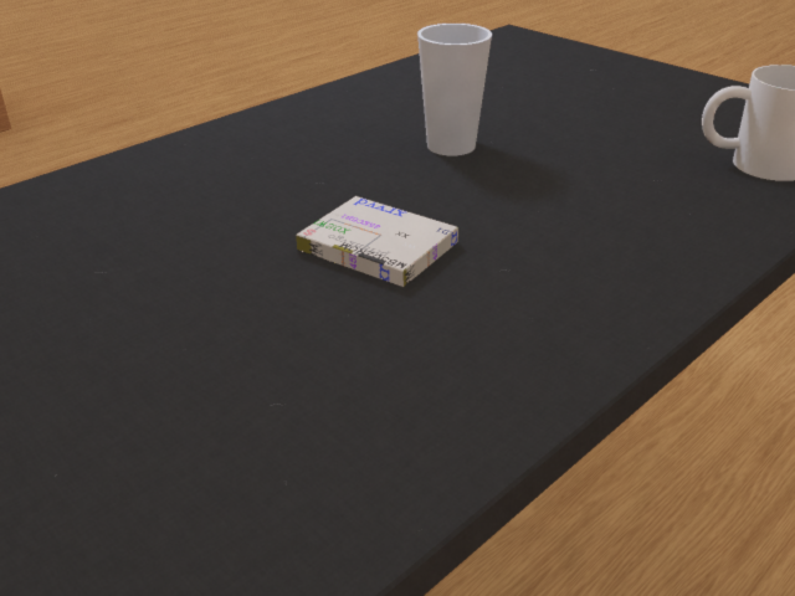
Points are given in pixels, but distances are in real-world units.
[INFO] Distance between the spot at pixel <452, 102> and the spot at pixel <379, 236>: 19.5 cm
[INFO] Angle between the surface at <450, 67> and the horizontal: 85°
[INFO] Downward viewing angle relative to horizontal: 34°
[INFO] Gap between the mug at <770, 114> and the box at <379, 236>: 27.8 cm
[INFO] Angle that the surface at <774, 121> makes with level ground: 90°
